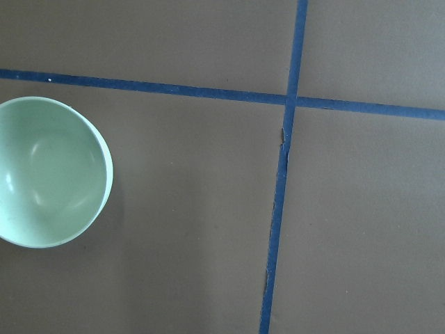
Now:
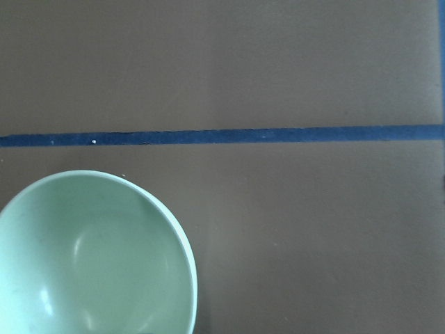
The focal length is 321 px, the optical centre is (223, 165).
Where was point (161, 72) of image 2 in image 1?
[103, 33]
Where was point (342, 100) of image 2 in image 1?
[225, 71]
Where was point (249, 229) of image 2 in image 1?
[155, 152]
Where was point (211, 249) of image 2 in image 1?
[128, 163]
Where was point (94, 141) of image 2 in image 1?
[49, 79]
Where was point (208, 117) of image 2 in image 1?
[134, 71]
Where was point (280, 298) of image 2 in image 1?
[171, 198]
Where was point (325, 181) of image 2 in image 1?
[208, 124]
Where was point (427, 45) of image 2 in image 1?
[284, 40]
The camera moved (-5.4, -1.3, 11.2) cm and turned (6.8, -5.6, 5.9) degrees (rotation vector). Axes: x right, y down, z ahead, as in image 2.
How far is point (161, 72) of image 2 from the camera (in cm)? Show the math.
In image 1: (103, 33)
Lens distortion: small
With the camera's turn undone = (103, 33) rotated by (-6.8, 5.6, -5.9) degrees = (131, 89)
Shift in x = 131 - 161 = -30 px
Pixels from centre = 131 - 223 = -92 px
Depth = (focal length * move right - pixels from centre * move ahead) / shift = (321 * (-5.4) - (-92) * 11.2) / (-30) = (-1733.4 - (-1030.4)) / (-30) = -703 / (-30) = 23.4 cm
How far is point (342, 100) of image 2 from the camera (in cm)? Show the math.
In image 1: (225, 71)
Lens distortion: small
With the camera's turn undone = (225, 71) rotated by (-6.8, 5.6, -5.9) degrees = (248, 110)
Shift in x = 248 - 342 = -94 px
Pixels from centre = 248 - 223 = 25 px
Depth = (focal length * move right - pixels from centre * move ahead) / shift = (321 * (-5.4) - 25 * 11.2) / (-94) = (-1733.4 - 280) / (-94) = -2013.4 / (-94) = 21.4 cm
